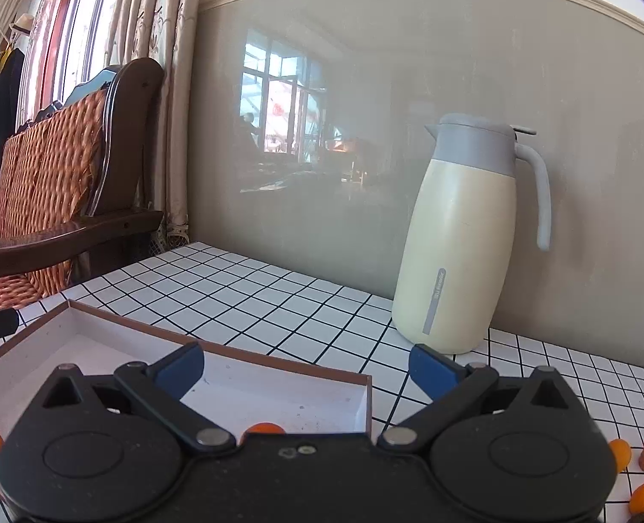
The surface at (x=249, y=26) or the surface at (x=181, y=222): which one is farther away from the camera? Tell me briefly.
I think the surface at (x=181, y=222).
Tell me the distance between the surface at (x=247, y=278) and the surface at (x=249, y=26). Answer in m. Tell me briefly.
About 0.495 m.
Taking the surface at (x=487, y=275) as the closer one, how much farther is the surface at (x=212, y=285) (m)? Tell me briefly.
Close to 0.139 m.
What distance separates the surface at (x=573, y=219) from the camera (m)? Tell me briefly.
0.350 m, roughly.
Does the surface at (x=384, y=32) sit beyond the 0.2 m mark from the camera? Answer yes or no.
yes
Measure the straight-line distance from the surface at (x=384, y=32) to the surface at (x=212, y=285). Answer in m. Tell me briefly.
Around 0.482 m, point to point.
i need the depth for the surface at (x=247, y=278)
Answer in m. Tell me briefly.
I'd estimate 0.493 m.
